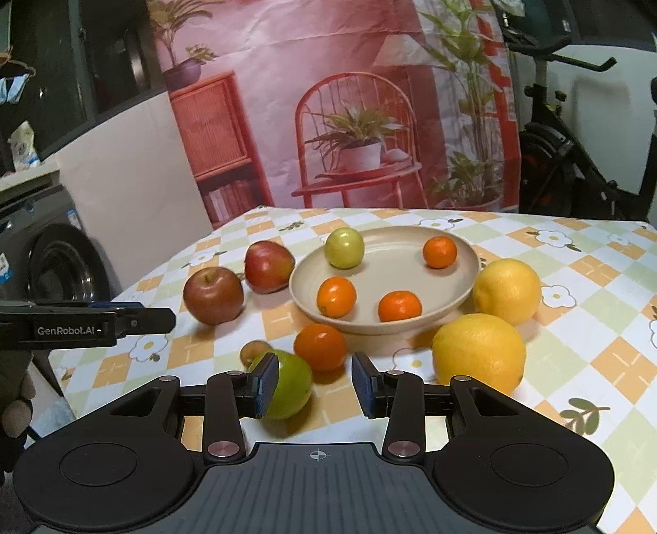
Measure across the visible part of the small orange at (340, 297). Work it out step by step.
True size ≈ 3.6 cm
Edge pixels: (316, 297), (356, 297)
Size in pixels = 356 - 316 = 40 px
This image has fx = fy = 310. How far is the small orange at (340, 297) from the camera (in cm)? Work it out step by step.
Depth = focal length · true size / size in pixels = 310 · 3.6 / 40 = 27.9 cm
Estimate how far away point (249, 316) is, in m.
0.333
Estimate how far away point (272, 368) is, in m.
0.124
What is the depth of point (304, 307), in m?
0.275
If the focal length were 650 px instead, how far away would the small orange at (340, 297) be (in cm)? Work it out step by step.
Depth = focal length · true size / size in pixels = 650 · 3.6 / 40 = 58.5 cm
